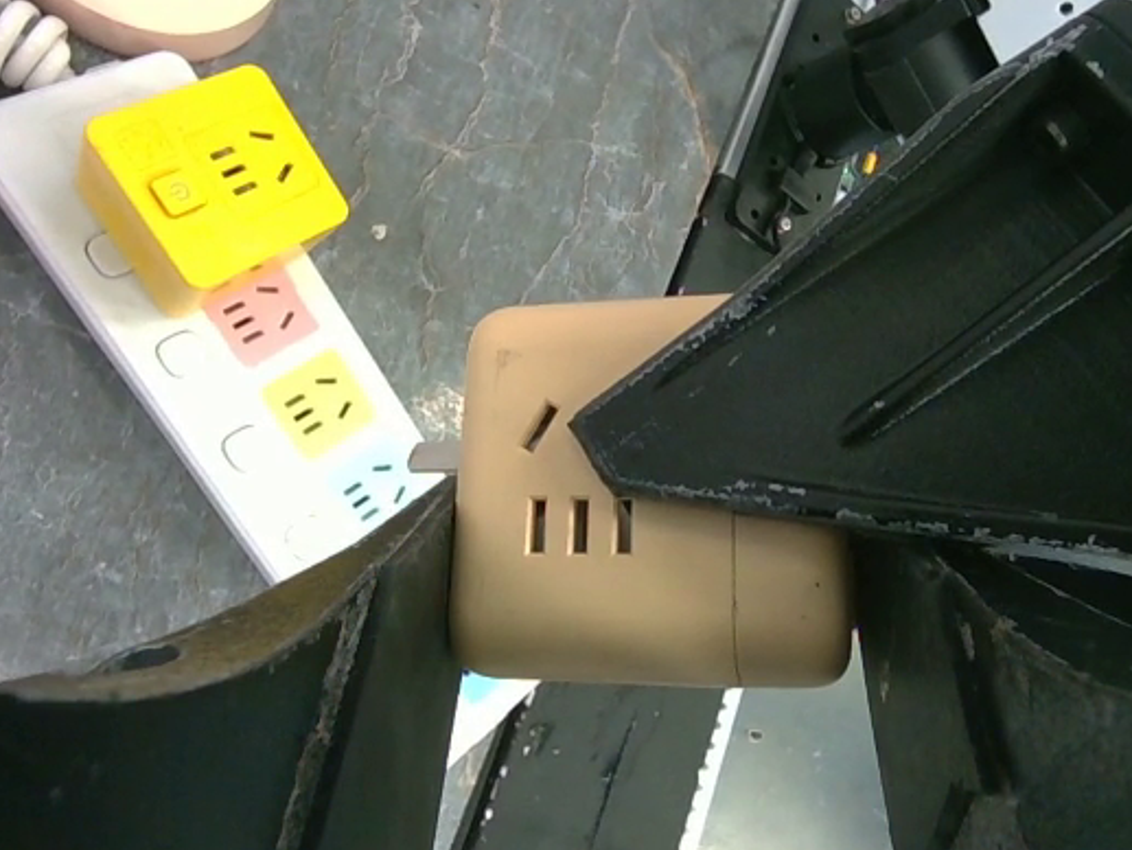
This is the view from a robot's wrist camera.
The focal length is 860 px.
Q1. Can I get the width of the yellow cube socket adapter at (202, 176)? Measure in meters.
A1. Looks like 0.074 m.

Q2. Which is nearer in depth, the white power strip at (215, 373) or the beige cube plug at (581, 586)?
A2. I'd say the beige cube plug.

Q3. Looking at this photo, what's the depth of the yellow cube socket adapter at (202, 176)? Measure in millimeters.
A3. That's 270 mm.

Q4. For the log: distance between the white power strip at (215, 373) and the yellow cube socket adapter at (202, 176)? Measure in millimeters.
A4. approx 83 mm

